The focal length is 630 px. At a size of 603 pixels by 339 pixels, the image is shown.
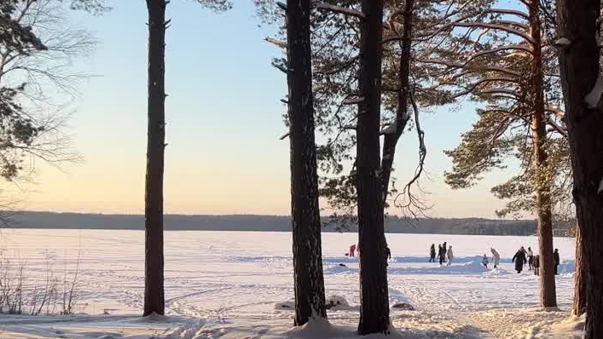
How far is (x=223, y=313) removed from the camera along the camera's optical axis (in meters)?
15.0

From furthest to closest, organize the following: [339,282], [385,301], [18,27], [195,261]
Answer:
[195,261] > [339,282] > [18,27] > [385,301]

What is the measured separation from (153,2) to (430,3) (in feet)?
18.6

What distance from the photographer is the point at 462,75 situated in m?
15.0

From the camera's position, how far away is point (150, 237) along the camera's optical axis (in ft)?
43.2

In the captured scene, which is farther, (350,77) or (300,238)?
(350,77)

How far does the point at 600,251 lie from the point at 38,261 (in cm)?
3499

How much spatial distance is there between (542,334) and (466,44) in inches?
298

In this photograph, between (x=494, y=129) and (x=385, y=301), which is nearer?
(x=385, y=301)

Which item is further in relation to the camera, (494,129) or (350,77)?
(494,129)

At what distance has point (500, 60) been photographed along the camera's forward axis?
49.5 ft

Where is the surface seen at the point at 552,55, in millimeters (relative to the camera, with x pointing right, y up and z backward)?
(5500, 2509, -13334)

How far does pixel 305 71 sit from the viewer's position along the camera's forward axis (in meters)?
10.1

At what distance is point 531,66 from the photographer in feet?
45.5

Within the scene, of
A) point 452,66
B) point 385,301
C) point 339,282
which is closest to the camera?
point 385,301

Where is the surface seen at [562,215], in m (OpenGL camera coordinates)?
(6.39, -1.12, -14.83)

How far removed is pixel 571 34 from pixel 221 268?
31130mm

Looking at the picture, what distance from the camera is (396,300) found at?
20.9 meters

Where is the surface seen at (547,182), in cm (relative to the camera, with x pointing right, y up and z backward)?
(539, -29, -1334)

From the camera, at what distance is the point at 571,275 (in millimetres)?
31007

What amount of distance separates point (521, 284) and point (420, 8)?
17.2 metres

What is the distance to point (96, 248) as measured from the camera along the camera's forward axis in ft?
169

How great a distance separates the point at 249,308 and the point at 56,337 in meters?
7.92
